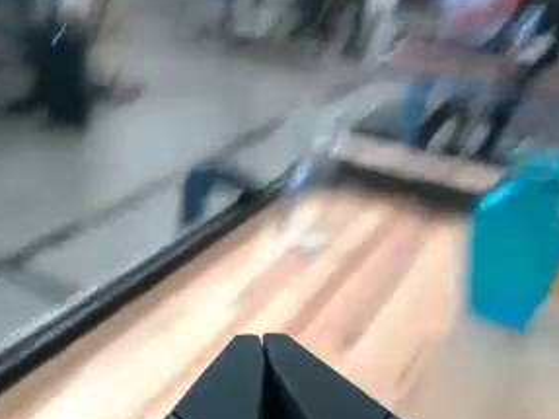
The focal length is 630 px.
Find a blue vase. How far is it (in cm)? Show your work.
Pixel: (524, 221)
Edge pixels: (505, 325), (539, 153)
Apparent span = √((539 − 505)² + (325 − 153)²) = 175 px
True span ≈ 13.0 cm
Depth = focal length × true span / apparent span = 630 × 13.0 / 175 = 46.8 cm
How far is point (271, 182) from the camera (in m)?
0.767
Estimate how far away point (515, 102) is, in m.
1.622
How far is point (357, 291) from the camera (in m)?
0.592
